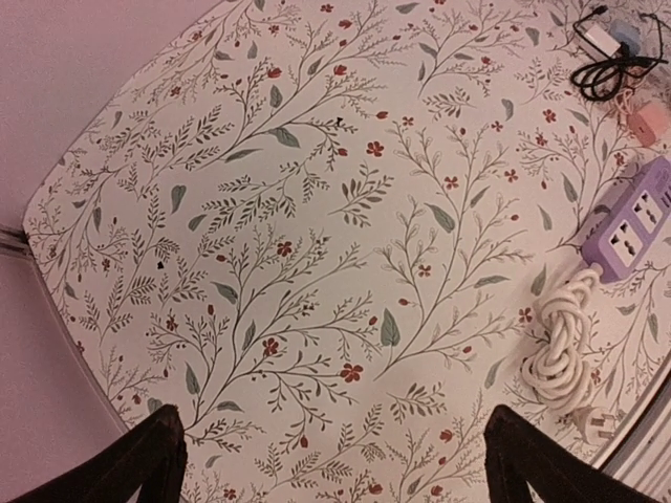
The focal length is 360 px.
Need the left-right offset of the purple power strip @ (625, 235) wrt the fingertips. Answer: 27.2 centimeters to the right
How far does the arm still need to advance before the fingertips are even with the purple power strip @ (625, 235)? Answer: 17.6 centimeters
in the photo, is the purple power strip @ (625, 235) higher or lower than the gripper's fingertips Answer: higher
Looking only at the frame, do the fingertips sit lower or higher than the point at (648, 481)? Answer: higher
